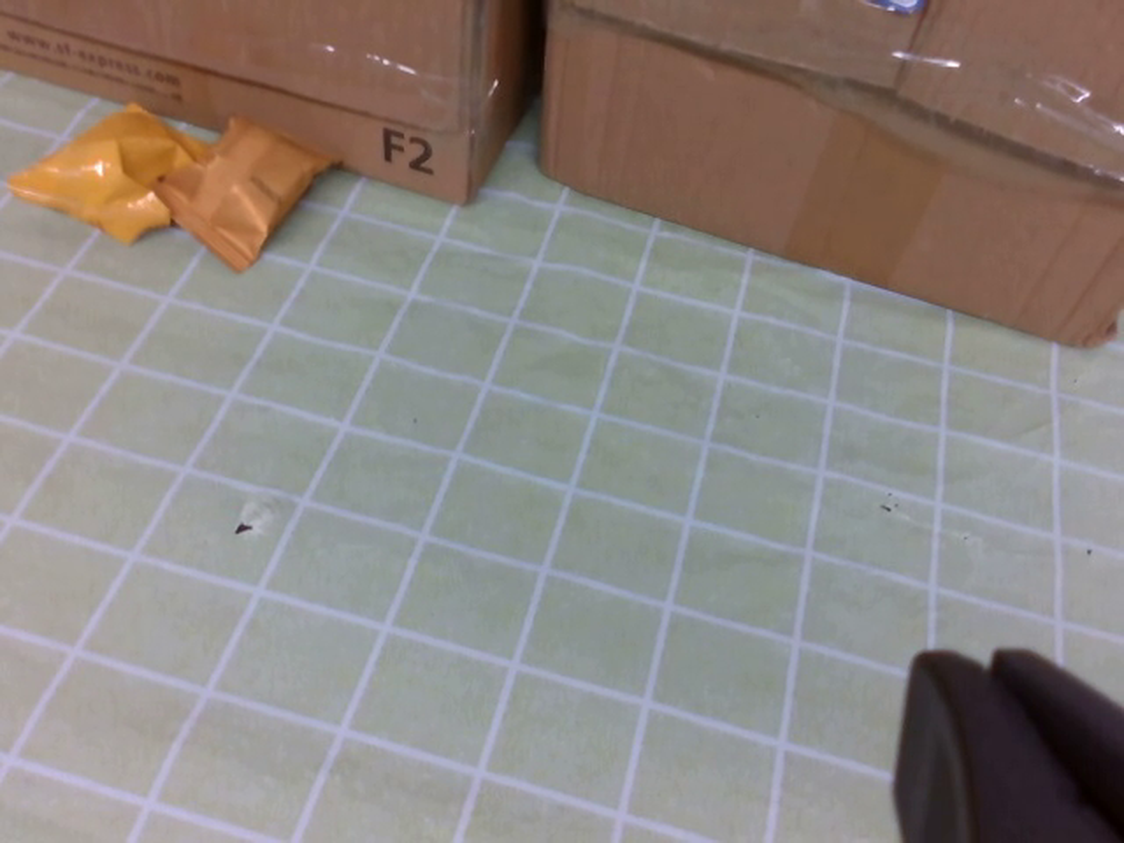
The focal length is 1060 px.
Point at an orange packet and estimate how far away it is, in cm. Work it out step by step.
Location: (237, 185)
Edges: (195, 236), (275, 133)
Size in pixels = sqrt((275 - 195)**2 + (236 - 133)**2) = 130 px
Actual size ~ 6.4 cm
Depth = focal length * actual size / size in pixels = 1060 * 6.4 / 130 = 52.2 cm
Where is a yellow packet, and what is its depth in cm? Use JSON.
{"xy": [97, 167], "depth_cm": 48.5}
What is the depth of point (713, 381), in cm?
47.5
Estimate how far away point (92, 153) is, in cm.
48.5
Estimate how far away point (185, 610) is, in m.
0.38
